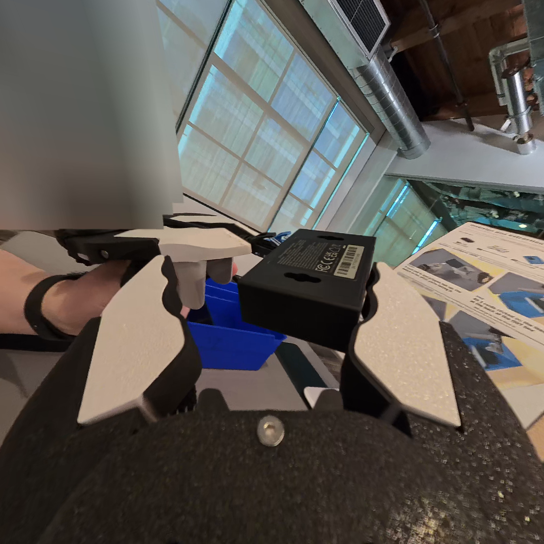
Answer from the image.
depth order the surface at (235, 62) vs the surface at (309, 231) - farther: surface at (235, 62)
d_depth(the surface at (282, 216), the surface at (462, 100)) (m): 1.11
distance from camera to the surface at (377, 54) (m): 2.15
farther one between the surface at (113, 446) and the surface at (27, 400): surface at (27, 400)
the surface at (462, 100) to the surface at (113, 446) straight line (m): 3.48
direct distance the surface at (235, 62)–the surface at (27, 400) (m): 3.16
